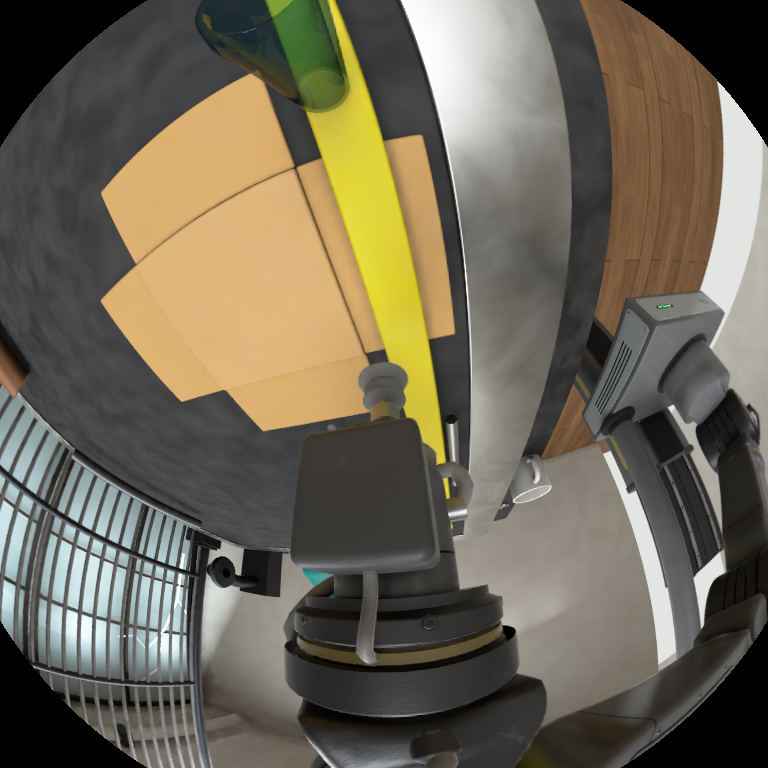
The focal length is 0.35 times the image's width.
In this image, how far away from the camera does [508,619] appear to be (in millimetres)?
1584

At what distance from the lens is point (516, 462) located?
0.35m

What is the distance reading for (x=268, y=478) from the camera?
13.55 inches

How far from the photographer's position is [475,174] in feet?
0.36

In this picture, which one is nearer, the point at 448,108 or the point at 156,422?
the point at 448,108

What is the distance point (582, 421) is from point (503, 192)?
267.7cm

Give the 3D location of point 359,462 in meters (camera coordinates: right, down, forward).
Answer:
(-0.006, 0.018, 0.061)

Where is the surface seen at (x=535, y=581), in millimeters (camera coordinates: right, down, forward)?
(1386, 1807, 1751)

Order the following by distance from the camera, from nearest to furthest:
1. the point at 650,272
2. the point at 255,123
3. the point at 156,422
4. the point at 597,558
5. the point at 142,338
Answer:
1. the point at 255,123
2. the point at 142,338
3. the point at 156,422
4. the point at 650,272
5. the point at 597,558

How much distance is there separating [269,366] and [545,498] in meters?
2.95

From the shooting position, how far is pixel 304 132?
89 mm

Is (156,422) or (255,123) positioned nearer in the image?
(255,123)

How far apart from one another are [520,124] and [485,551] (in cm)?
280.1

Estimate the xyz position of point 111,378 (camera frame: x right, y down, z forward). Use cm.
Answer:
(-29.8, -0.6, 19.1)

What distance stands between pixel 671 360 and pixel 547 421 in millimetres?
280

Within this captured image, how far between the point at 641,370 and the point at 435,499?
467 millimetres

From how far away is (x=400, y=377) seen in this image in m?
0.13

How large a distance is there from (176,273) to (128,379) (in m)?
0.16

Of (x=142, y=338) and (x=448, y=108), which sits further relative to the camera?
(x=142, y=338)

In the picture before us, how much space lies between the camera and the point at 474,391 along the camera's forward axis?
0.761 feet

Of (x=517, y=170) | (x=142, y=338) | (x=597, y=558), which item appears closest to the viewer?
(x=517, y=170)

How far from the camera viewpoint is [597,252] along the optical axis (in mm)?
205

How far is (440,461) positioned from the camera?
0.30 meters
